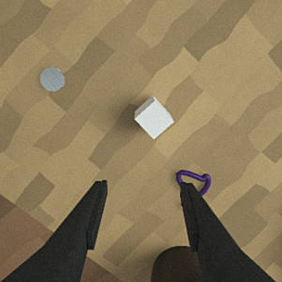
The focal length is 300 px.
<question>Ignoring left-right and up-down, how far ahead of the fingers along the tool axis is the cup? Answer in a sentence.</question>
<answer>That'd be 6.8cm.</answer>
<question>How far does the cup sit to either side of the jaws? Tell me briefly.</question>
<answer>2.5cm right or so.</answer>
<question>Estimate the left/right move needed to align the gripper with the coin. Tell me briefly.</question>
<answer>Around 7.7cm left.</answer>
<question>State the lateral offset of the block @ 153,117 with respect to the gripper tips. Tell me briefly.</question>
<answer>Just about 0.6cm right.</answer>
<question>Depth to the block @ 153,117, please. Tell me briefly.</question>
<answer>Looks like 23.1cm.</answer>
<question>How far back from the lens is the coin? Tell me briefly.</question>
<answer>24.6cm or so.</answer>
